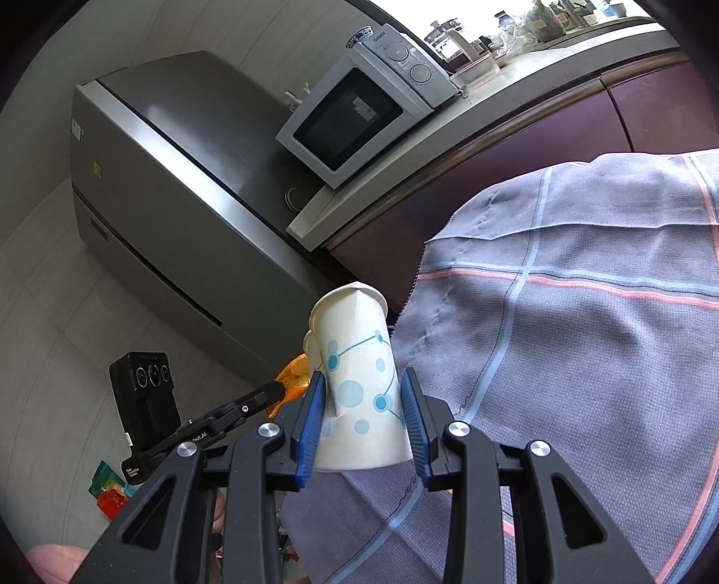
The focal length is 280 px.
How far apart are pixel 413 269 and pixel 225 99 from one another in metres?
0.852

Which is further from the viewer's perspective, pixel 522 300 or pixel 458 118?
pixel 458 118

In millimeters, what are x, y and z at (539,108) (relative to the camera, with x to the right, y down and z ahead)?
(285, -325, 279)

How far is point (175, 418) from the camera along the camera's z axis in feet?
0.729

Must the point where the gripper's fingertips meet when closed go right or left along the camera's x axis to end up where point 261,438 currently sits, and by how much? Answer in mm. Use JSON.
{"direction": "left", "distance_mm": 30}

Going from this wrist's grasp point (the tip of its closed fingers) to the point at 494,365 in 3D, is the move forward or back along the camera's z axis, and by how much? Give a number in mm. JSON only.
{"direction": "forward", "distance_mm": 31}

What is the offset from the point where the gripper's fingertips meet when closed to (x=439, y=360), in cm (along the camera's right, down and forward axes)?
(5.7, 0.0, 7.0)

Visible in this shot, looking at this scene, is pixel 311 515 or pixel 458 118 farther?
pixel 458 118

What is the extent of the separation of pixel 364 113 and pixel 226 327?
837 mm

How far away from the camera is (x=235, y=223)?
56.6 cm

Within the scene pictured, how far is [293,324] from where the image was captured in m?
0.790

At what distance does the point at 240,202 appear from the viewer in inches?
23.49

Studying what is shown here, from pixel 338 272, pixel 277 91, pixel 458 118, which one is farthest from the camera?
pixel 277 91

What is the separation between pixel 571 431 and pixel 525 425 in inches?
1.12

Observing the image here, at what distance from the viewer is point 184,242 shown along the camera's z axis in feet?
2.087

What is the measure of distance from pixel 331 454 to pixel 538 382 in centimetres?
11.9

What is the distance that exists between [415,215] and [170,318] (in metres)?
1.171

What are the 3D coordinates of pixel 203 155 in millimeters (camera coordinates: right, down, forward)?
(-408, -401, 542)

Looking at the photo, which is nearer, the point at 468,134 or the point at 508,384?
the point at 508,384

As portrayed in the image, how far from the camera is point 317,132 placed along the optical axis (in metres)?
0.618

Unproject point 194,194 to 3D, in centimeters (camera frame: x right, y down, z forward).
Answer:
(-38.2, -26.8, 50.7)

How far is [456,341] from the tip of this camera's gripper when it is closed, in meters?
0.102

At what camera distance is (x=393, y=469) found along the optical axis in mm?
163

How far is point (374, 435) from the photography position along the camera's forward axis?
0.092 m

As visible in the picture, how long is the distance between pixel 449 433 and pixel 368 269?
61.7 cm

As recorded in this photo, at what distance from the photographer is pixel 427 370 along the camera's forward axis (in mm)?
201

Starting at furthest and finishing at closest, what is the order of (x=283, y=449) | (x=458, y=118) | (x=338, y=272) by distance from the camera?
(x=338, y=272) > (x=458, y=118) > (x=283, y=449)
